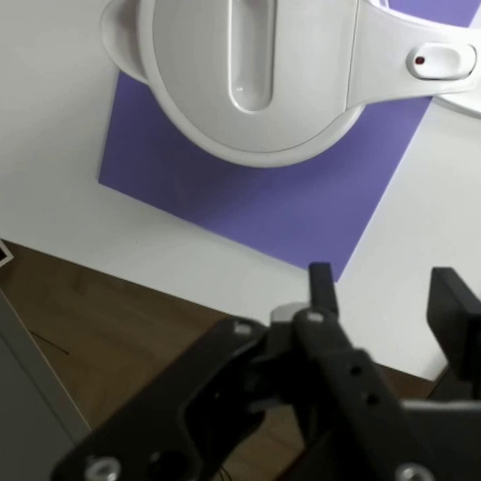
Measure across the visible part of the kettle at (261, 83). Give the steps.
True size ~ 17.5 cm
Edges: (144, 83), (475, 83)
Apparent size = 475 - 144 = 331 px
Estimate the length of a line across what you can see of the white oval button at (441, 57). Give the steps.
True size ~ 1.7 cm
Edges: (440, 80), (442, 43)
Apparent size = sqrt((442 - 440)**2 + (80 - 43)**2) = 37 px
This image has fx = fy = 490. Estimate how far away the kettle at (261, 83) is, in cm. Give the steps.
Depth = focal length * true size / apparent size = 490 * 17.5 / 331 = 25.9 cm
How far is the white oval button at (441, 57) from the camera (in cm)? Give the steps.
Depth = focal length * true size / apparent size = 490 * 1.7 / 37 = 22.5 cm
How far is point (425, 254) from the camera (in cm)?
47.2
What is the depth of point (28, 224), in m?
0.53
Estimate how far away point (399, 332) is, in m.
0.52
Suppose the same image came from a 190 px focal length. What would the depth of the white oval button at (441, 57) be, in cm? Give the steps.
Depth = focal length * true size / apparent size = 190 * 1.7 / 37 = 8.7 cm
